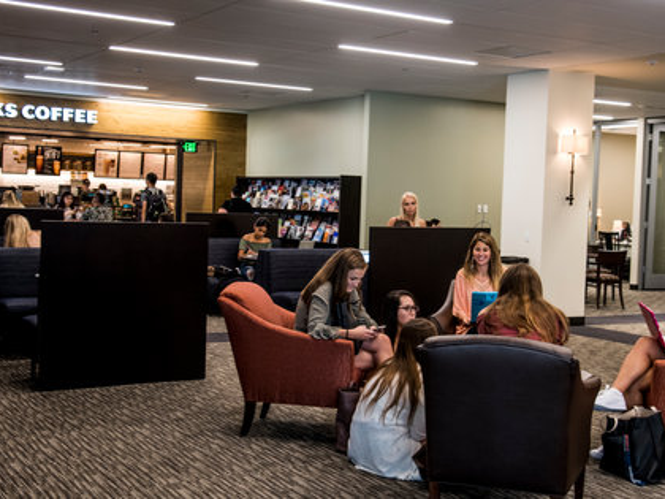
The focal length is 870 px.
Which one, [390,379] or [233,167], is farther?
[233,167]

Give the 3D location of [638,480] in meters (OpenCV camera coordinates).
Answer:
(1.71, 1.29, 4.84)

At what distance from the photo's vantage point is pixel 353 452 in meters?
4.98

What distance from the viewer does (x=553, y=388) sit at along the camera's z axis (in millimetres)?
3837

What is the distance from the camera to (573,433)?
3.96 m

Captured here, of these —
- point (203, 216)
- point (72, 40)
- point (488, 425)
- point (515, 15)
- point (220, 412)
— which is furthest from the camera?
point (203, 216)

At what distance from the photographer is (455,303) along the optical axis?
22.7 ft

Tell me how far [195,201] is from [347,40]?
9.81 meters

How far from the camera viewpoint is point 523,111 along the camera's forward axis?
11.4 m

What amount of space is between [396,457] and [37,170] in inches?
578

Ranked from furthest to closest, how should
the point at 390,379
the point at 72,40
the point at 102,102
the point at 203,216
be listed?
the point at 102,102
the point at 203,216
the point at 72,40
the point at 390,379

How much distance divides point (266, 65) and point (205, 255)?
5.29 metres

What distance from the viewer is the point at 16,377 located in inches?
278

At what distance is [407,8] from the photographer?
7672 millimetres

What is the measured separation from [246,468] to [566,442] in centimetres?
190

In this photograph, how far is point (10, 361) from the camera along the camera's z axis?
7.68m

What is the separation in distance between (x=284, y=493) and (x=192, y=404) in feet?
6.55

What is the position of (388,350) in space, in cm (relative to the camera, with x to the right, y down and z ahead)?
(36, 65, 556)

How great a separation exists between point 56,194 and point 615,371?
13171mm

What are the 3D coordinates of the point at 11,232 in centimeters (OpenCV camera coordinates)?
(-323, -18, 882)

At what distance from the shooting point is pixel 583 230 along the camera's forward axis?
11474 mm

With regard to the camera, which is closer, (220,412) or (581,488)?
(581,488)

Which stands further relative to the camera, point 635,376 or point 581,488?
point 635,376
